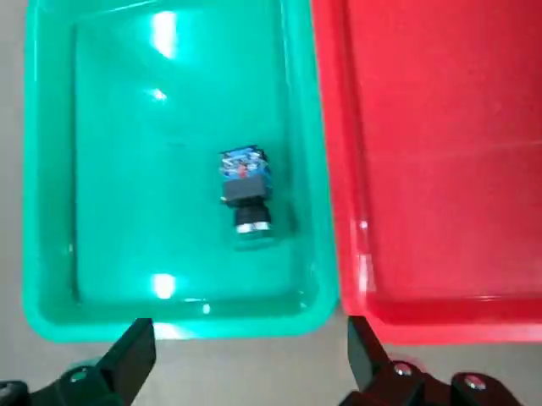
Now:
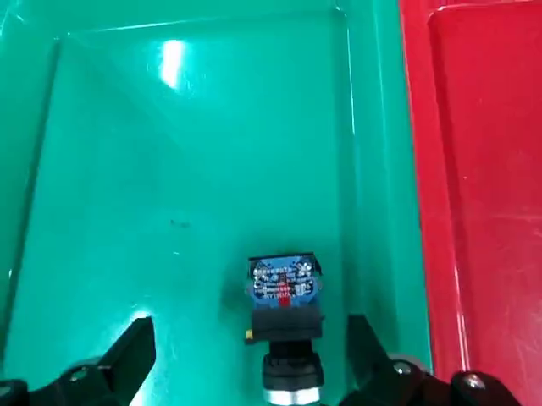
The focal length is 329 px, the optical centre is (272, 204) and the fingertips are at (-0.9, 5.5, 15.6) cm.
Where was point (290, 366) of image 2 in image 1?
[249, 211]
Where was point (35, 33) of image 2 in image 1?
[57, 20]
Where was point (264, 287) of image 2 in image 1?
[229, 169]
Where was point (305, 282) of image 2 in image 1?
[253, 162]
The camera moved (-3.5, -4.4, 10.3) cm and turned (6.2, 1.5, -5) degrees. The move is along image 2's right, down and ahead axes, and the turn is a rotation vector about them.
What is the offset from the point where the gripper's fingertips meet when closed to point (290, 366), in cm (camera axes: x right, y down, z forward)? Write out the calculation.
Same point in image 1: (249, 211)
Lens distortion: small
With the camera's turn undone = (249, 211) rotated by (-6.2, -1.5, 5) degrees = (238, 244)
Parallax in y = 244 − 366 = -122 px
Pixels from centre = 244 − 204 = 40 px
Depth = (focal length × move down − pixels from centre × move ahead) / parallax = (329 × (-4.4) − 40 × 10.3) / (-122) = (-1447.6 − 412) / (-122) = -1859.6 / (-122) = 15.2 cm
Right of the camera = (x − centre x) × depth / focal length = (290 − 272) × 15.2 / 329 = 0.8 cm
Down from the camera = (y − centre y) × depth / focal length = (366 − 204) × 15.2 / 329 = 7.5 cm
Offset = (right, down, depth) − fingertips = (0.8, 7.5, 15.2) − (-0.9, 5.5, 15.6) = (1.7, 2.0, -0.4) cm
Between the fingers? no
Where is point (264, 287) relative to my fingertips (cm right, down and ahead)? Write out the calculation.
Same point in image 1: (229, 169)
Lens distortion: small
With the camera's turn undone = (229, 169) rotated by (-6.2, -1.5, 5) degrees = (222, 201)
Parallax in y = 201 − 287 = -86 px
Pixels from centre = 201 − 204 = -3 px
Depth = (focal length × move down − pixels from centre × move ahead) / parallax = (329 × (-4.4) − (-3) × 10.3) / (-86) = (-1447.6 − (-30.9)) / (-86) = -1416.7 / (-86) = 16.5 cm
Right of the camera = (x − centre x) × depth / focal length = (264 − 272) × 16.5 / 329 = -0.4 cm
Down from the camera = (y − centre y) × depth / focal length = (287 − 204) × 16.5 / 329 = 4.2 cm
Offset = (right, down, depth) − fingertips = (-0.4, 4.2, 16.5) − (-0.9, 5.5, 15.6) = (0.5, -1.3, 0.9) cm
Between the fingers? maybe
